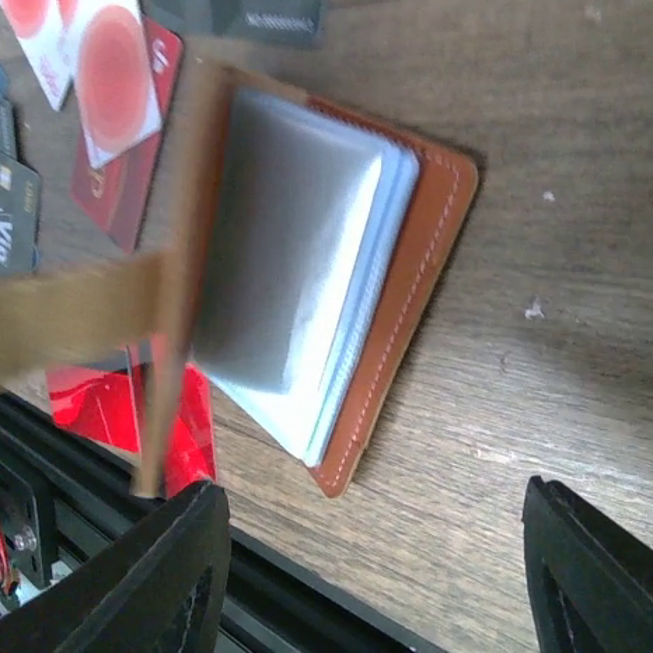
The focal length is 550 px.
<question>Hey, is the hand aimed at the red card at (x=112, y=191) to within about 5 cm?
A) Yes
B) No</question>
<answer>B</answer>
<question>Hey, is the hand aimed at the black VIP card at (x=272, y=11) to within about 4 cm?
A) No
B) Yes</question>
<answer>A</answer>
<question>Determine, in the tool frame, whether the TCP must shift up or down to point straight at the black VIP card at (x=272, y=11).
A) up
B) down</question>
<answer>A</answer>
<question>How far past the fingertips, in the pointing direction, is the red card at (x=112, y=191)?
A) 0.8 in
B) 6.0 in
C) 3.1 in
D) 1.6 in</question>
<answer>B</answer>
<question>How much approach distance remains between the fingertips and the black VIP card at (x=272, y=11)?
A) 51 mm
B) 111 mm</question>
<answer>B</answer>
